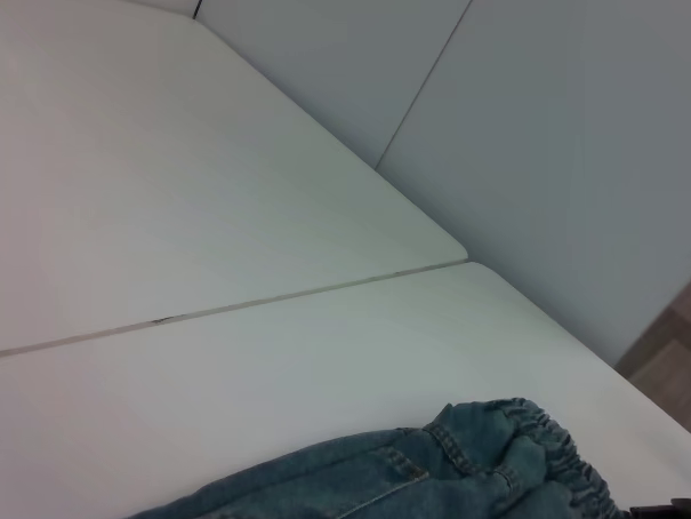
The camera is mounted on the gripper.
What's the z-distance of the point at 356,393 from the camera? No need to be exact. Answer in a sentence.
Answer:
The point at 356,393 sits about 49 cm away.
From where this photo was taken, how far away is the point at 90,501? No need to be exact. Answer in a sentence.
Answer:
The depth is 33 cm.
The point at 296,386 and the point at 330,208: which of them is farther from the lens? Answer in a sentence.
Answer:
The point at 330,208 sits farther back.
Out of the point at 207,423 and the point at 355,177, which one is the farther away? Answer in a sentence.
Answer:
The farther one is the point at 355,177.
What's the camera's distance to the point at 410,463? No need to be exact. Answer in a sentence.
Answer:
I'd estimate 41 cm.
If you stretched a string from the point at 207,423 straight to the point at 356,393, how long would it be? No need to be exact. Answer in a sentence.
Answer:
It comes to 13 cm.
